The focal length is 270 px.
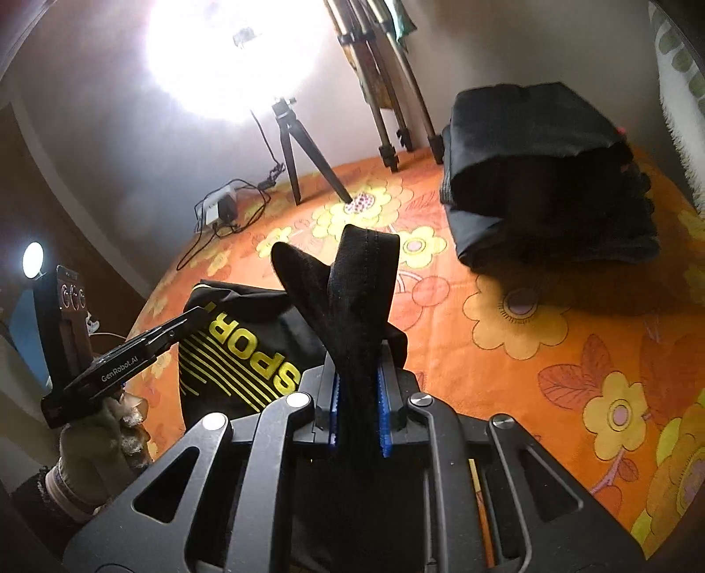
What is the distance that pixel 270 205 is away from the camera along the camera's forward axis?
0.572 metres

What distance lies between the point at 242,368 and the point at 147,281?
1.906m

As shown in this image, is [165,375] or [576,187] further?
[165,375]

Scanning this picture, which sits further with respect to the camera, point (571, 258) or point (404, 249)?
point (404, 249)

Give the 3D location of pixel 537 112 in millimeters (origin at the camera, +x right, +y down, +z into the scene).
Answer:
(180, -164, 183)

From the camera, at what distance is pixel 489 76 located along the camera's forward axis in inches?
13.02

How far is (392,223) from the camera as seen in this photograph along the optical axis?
353 mm

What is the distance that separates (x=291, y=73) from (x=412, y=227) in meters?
0.392

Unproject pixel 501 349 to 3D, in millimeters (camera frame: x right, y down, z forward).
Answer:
(118, 56, 191)

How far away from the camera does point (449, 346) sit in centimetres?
21.2

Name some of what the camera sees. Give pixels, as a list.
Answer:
- glaring lamp (233, 52)

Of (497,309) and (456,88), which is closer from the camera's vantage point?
(497,309)

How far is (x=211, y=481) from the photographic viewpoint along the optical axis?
0.044 metres

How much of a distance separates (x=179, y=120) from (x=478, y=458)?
0.824m

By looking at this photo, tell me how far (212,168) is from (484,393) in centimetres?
77.5

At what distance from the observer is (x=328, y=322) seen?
0.101m

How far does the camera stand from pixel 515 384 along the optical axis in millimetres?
168

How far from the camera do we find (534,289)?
210 millimetres
